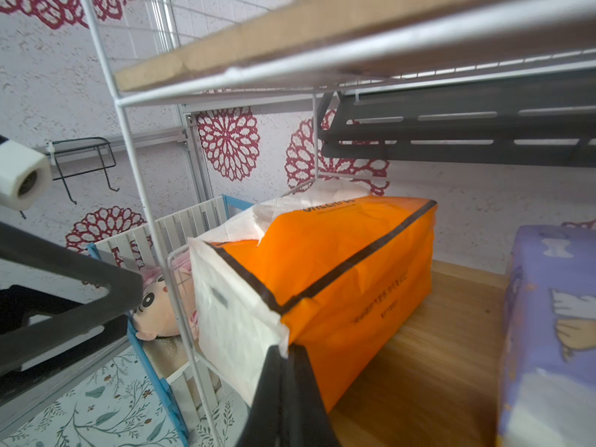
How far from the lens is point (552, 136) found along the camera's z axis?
8.91 inches

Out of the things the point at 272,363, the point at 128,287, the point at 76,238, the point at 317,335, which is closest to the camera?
the point at 272,363

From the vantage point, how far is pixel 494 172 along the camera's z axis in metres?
0.345

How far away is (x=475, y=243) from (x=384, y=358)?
312 mm

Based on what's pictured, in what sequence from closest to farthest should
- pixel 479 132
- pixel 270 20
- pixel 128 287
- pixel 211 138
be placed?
pixel 270 20
pixel 128 287
pixel 479 132
pixel 211 138

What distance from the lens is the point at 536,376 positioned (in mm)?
96

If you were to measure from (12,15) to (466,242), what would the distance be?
0.780 metres

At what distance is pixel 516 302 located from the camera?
0.436ft

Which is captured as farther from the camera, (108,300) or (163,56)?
(108,300)

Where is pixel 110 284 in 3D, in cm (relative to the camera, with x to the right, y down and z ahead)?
(-9.3, 2.8, 11.9)

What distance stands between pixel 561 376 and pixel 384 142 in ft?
0.827

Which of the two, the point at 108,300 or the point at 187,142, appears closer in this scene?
the point at 108,300

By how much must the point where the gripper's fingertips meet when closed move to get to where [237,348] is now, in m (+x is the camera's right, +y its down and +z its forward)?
(-0.026, 0.008, 0.027)

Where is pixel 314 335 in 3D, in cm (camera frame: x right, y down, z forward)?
(0.7, 4.2, 10.4)

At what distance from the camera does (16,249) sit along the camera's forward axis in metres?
0.099

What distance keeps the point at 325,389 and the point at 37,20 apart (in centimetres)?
64.5

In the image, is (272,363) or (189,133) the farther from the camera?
(189,133)

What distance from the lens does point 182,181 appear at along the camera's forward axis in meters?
0.649

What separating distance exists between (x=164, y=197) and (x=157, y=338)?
326 mm

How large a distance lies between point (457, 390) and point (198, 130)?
66.9 cm

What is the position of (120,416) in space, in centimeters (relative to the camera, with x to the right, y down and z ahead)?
(-28.6, 28.8, 39.1)

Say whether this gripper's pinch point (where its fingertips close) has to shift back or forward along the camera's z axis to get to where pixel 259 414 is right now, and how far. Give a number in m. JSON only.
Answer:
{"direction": "back", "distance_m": 0.031}

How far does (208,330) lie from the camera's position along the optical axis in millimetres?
155

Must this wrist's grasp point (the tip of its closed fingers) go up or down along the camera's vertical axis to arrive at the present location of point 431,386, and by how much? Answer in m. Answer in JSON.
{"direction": "down", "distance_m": 0.041}

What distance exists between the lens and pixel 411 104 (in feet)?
1.039

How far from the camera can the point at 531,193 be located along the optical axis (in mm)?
334

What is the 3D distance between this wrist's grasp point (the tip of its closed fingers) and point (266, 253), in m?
0.048
